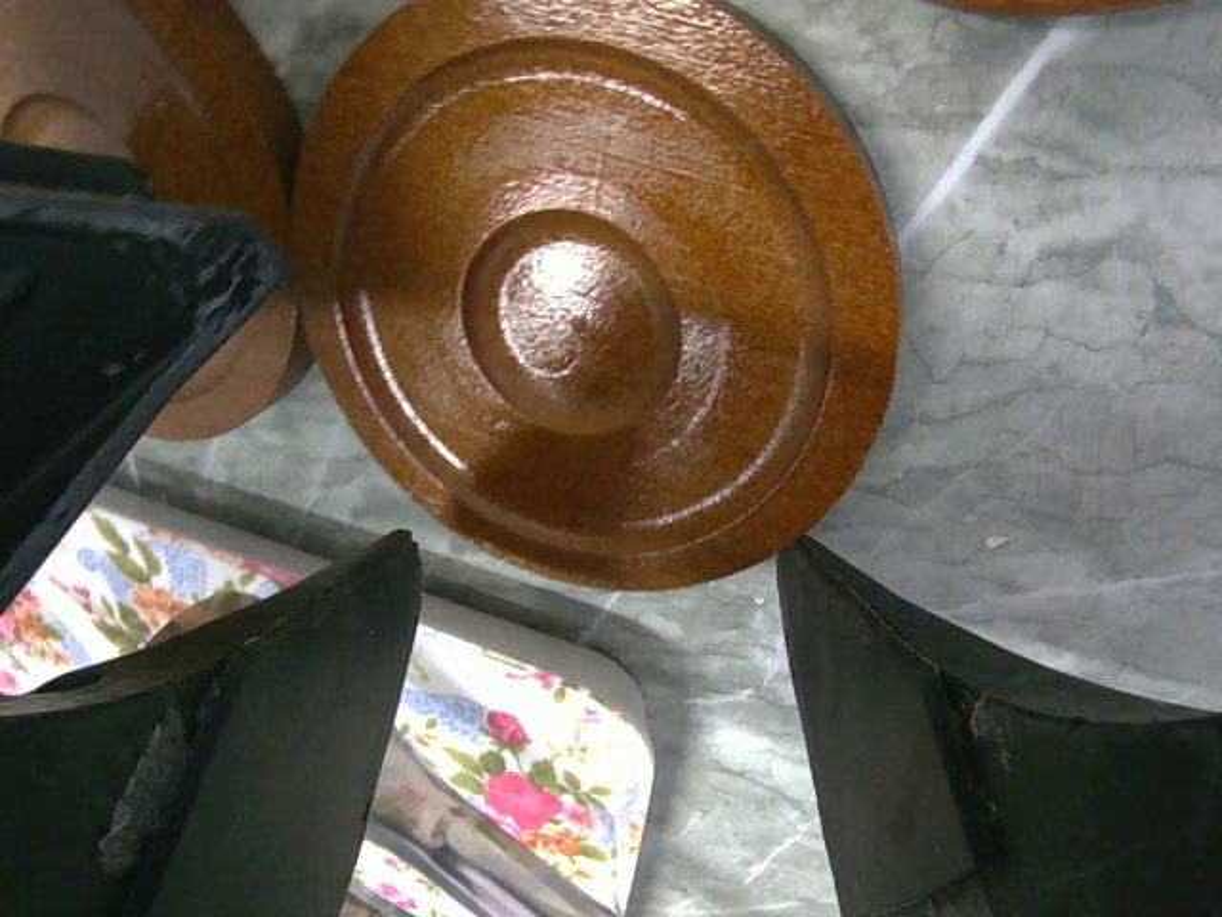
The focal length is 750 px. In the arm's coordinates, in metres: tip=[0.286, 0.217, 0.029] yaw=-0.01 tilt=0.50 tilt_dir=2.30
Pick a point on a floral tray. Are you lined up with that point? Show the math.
Floral tray: at (545, 759)
Where the gripper would land: (600, 544)
Error right in the image ≈ -0.021 m
Error up in the image ≈ -0.084 m
Image right, in the arm's axes = (cos(yaw), sin(yaw)) = (cos(-0.01), sin(-0.01)) = (1.000, -0.010)
Image up, in the arm's axes = (-sin(yaw), cos(yaw)) = (0.010, 1.000)
Move = error right × image right + error up × image up = -0.021 × (1.000, -0.010) + (-0.084) × (0.010, 1.000) = (-0.022, -0.084) m
Goal = tip + move = (0.286, 0.217) + (-0.022, -0.084) = (0.264, 0.133) m
Distance to move = √((-0.022)² + (-0.084)²) = 0.087 m
Lined up (within 0.02 m)? 0.087 ≥ 0.02, so no
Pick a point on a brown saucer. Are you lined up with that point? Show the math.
Brown saucer: at (596, 253)
Where the gripper would land: (600, 544)
Error right in the image ≈ -0.001 m
Error up in the image ≈ 0.057 m
Image right, in the arm's axes = (cos(yaw), sin(yaw)) = (cos(-0.01), sin(-0.01)) = (1.000, -0.010)
Image up, in the arm's axes = (-sin(yaw), cos(yaw)) = (0.010, 1.000)
Move = error right × image right + error up × image up = -0.001 × (1.000, -0.010) + 0.057 × (0.010, 1.000) = (0.000, 0.057) m
Goal = tip + move = (0.286, 0.217) + (0.000, 0.057) = (0.286, 0.274) m
Distance to move = √(0.000² + 0.057²) = 0.057 m
Lined up (within 0.02 m)? 0.057 ≥ 0.02, so no
